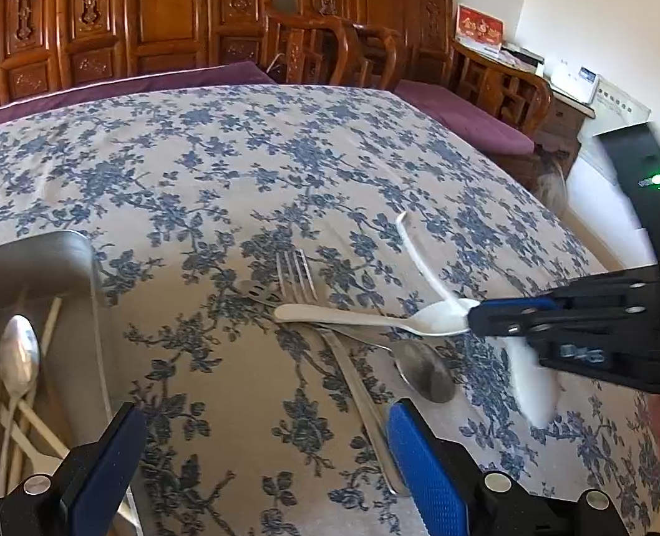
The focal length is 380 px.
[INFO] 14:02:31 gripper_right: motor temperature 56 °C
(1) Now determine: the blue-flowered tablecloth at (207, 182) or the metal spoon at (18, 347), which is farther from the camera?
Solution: the blue-flowered tablecloth
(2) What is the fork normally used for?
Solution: It is used to pick up and eat food.
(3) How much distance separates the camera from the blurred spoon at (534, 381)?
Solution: 19.5 cm
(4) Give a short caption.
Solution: Robot grippers sorting cutlery
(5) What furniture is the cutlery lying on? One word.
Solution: Table
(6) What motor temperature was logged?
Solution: 56 °C
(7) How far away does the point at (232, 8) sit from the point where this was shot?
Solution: 103.4 cm
